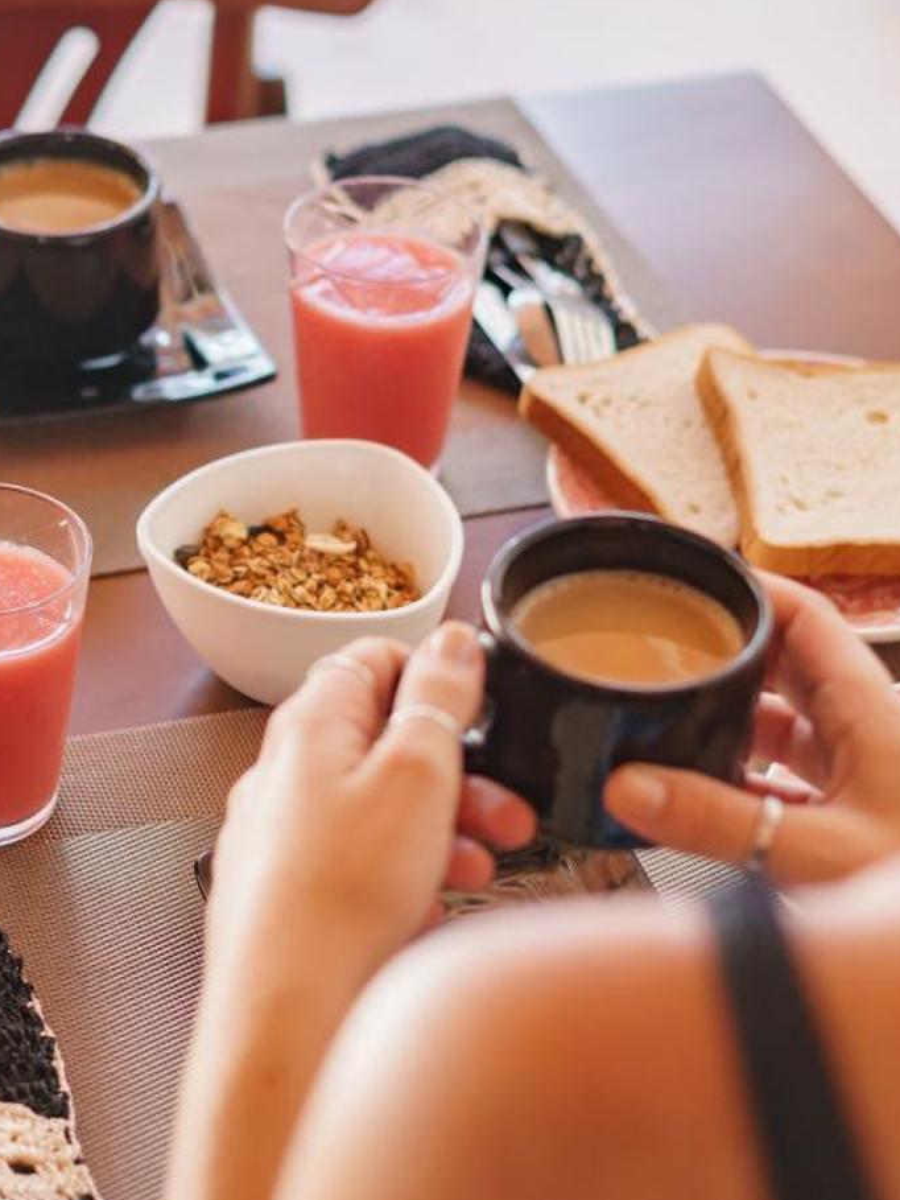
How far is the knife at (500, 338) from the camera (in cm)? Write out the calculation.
Opposite edges: (482, 280), (521, 385)
Physical size across the line of sight ≈ 5.8 cm
Apparent size = √((521 - 482)² + (385 - 280)²) = 112 px
Focal length ≈ 2720 px
Distance = focal length · physical size / apparent size = 2720 · 5.8 / 112 = 140.9 cm
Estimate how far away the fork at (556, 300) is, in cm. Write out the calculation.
Opposite edges: (527, 226), (563, 365)
Physical size across the line of sight ≈ 7.5 cm
Apparent size = √((563 - 527)² + (365 - 226)²) = 144 px
Distance = focal length · physical size / apparent size = 2720 · 7.5 / 144 = 141.7 cm
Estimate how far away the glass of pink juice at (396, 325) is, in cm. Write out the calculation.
Opposite edges: (419, 183), (421, 467)
Physical size across the line of sight ≈ 13.4 cm
Apparent size = √((421 - 419)² + (467 - 183)²) = 284 px
Distance = focal length · physical size / apparent size = 2720 · 13.4 / 284 = 128.3 cm
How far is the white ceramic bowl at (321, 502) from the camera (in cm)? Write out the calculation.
Opposite edges: (168, 616), (448, 493)
Physical size across the line of sight ≈ 13.2 cm
Apparent size = √((448 - 168)² + (616 - 493)²) = 306 px
Distance = focal length · physical size / apparent size = 2720 · 13.2 / 306 = 117.3 cm
